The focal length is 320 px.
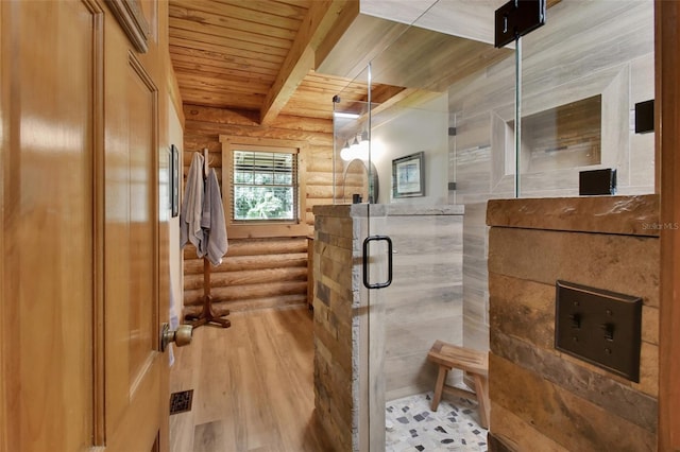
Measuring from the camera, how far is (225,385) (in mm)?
2564

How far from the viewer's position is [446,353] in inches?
90.7

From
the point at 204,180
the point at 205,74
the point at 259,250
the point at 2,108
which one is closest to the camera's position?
the point at 2,108

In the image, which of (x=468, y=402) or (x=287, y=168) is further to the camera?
(x=287, y=168)

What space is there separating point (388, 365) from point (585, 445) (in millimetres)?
1793

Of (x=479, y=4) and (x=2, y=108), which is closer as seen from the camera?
(x=2, y=108)

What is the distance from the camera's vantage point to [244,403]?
7.64 ft

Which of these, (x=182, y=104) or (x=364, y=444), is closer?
(x=364, y=444)

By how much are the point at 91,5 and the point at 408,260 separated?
2.11 m

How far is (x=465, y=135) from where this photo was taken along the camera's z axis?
2.46 meters

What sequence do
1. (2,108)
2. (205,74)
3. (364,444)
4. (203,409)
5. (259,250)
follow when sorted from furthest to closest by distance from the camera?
(259,250) > (205,74) > (203,409) > (364,444) > (2,108)

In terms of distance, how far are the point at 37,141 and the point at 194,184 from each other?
11.6ft

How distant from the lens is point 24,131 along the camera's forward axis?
0.33m

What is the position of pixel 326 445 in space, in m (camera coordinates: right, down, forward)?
(-0.08, 1.34, 1.92)

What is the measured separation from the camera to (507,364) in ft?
2.22

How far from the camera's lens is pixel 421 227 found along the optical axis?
2297 mm

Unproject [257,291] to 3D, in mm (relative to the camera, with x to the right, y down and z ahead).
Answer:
(-1157, 918, 4426)

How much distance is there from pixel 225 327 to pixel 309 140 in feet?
9.03

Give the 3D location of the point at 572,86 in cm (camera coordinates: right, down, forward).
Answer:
(121, -73, 164)

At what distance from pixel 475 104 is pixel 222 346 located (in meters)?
3.24

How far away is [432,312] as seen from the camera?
2441 millimetres

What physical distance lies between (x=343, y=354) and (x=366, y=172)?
65.5 inches

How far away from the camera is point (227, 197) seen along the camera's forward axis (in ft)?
13.7
